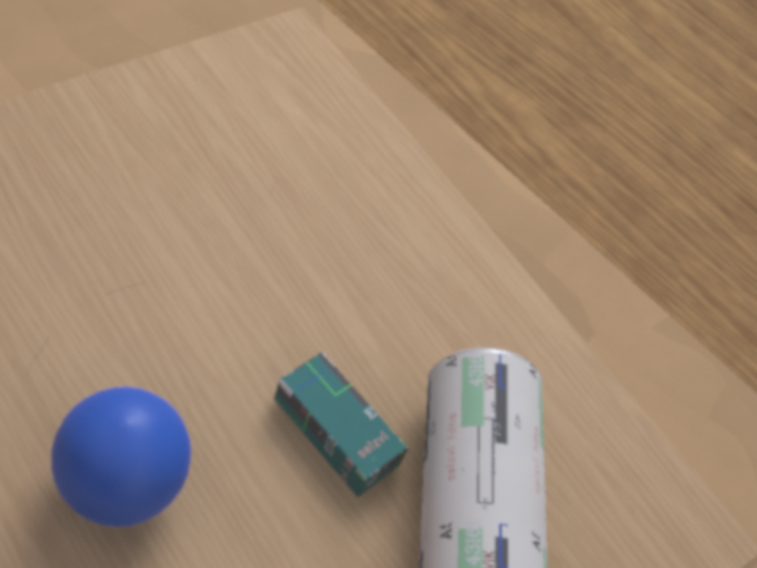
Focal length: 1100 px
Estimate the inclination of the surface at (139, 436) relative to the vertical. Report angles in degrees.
Around 74°.
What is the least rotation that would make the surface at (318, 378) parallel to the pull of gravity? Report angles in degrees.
Around 90°.
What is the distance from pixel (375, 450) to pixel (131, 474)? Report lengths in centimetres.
Around 11 cm.
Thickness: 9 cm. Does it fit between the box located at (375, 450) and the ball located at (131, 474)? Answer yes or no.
No.
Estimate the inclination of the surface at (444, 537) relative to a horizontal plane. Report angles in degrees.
Around 53°.
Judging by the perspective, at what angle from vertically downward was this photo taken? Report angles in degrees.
Around 37°.
